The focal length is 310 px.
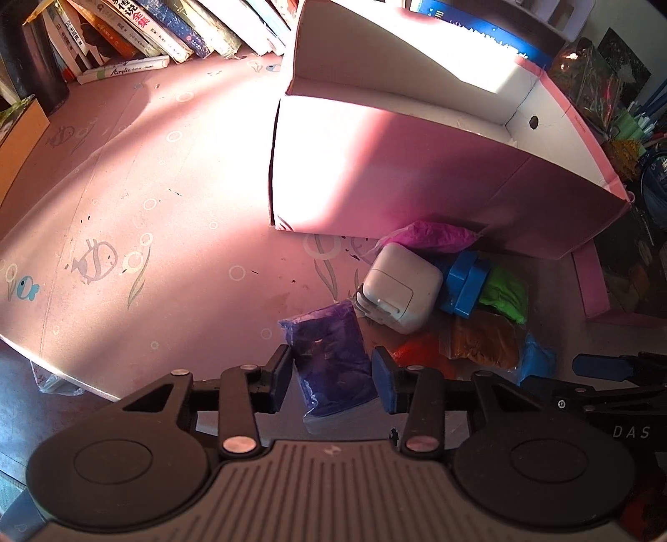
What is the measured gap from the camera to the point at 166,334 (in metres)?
0.170

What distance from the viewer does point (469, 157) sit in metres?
0.143

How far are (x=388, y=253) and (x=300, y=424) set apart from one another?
11.5 centimetres

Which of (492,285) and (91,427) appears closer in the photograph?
(91,427)

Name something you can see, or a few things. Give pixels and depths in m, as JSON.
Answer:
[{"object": "purple bag", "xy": [333, 358], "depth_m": 0.149}, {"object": "desk", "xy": [146, 187], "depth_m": 0.206}]

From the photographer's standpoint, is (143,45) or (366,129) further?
(143,45)

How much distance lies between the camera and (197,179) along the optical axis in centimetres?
21.7

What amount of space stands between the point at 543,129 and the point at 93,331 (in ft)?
1.524

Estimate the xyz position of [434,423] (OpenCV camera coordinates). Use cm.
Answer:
(2.5, 3.6, 6.7)

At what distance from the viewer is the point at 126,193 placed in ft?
0.658

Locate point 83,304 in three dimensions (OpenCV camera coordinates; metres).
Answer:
(-0.170, 0.019, 0.163)

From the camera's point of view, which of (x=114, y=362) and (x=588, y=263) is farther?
(x=588, y=263)

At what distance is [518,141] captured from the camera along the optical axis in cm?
31.4

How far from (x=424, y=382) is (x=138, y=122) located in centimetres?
31.6

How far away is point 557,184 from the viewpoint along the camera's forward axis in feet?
0.506

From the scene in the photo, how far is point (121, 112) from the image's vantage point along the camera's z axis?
23.4 cm

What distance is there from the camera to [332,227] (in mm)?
207

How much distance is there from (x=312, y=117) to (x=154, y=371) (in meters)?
0.164
